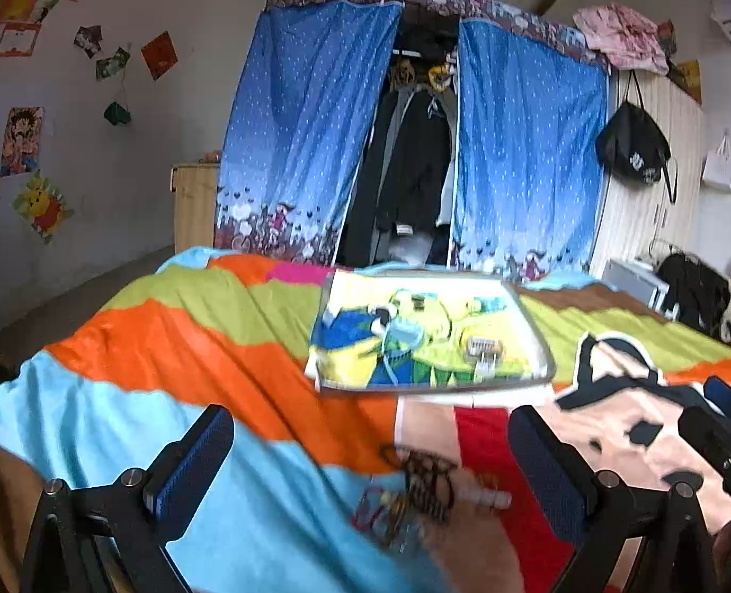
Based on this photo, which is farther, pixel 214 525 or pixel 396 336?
pixel 396 336

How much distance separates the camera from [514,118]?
1.070 meters

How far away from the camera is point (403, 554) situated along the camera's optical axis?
0.713ft

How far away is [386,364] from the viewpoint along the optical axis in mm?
448

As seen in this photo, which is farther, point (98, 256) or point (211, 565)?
point (98, 256)

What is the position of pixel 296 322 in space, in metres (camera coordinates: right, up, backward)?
(-0.119, -0.045, -0.555)

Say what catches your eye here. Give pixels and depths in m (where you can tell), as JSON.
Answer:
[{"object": "clear tray", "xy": [537, 344]}, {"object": "bedspread", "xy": [238, 535], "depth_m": 0.188}]

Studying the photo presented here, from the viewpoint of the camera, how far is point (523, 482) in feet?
0.984

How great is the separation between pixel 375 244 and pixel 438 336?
89.4 cm

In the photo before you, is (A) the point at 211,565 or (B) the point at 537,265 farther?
(B) the point at 537,265

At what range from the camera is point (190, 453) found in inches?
2.83

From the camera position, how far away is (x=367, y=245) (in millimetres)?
1339

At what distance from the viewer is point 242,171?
49.23 inches

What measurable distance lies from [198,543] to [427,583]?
0.624 feet

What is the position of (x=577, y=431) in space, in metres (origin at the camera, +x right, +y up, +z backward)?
(0.311, -0.194, -0.370)

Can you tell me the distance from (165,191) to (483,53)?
2.338m

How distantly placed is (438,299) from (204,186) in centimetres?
141.6

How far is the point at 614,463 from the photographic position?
12.28 inches
